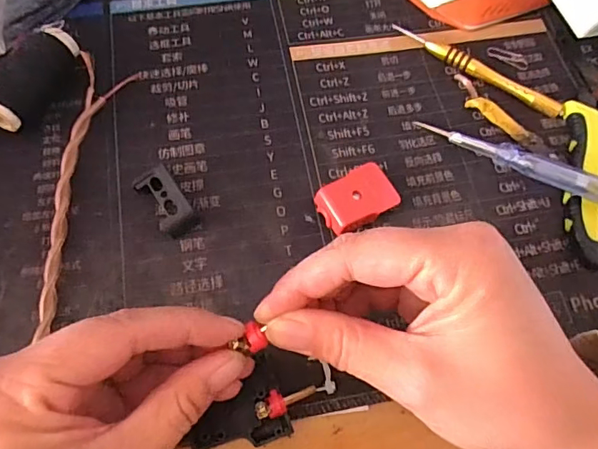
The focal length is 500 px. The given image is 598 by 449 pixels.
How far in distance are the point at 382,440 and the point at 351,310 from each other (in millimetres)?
69

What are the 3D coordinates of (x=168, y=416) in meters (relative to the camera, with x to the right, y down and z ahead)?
(-0.047, 0.069, 0.178)

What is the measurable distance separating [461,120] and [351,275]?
0.16 meters

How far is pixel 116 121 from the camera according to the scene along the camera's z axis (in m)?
0.29

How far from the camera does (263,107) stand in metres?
0.30

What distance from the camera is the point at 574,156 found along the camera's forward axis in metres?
0.28

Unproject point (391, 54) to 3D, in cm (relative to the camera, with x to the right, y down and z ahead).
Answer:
(5.9, -10.9, 32.0)

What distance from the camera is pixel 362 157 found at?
289 millimetres

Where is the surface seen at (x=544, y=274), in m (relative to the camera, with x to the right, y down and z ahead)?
(0.132, 0.027, 0.267)

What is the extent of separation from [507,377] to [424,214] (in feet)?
0.41

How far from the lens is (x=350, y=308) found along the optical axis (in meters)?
0.22

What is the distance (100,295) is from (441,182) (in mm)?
194

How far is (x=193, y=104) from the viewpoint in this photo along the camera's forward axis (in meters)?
0.30

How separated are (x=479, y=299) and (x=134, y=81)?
0.780 ft

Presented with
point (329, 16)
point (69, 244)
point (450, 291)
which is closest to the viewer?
point (450, 291)

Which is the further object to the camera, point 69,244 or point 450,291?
point 69,244

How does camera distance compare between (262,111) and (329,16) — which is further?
(329,16)

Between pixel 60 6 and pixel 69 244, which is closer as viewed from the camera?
pixel 69 244

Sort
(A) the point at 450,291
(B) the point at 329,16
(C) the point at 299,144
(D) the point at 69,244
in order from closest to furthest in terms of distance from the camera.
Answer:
1. (A) the point at 450,291
2. (D) the point at 69,244
3. (C) the point at 299,144
4. (B) the point at 329,16

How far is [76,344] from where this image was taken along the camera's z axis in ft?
0.53

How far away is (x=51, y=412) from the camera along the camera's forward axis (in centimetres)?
15.4

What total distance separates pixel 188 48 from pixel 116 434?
234mm

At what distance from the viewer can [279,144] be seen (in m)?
0.29
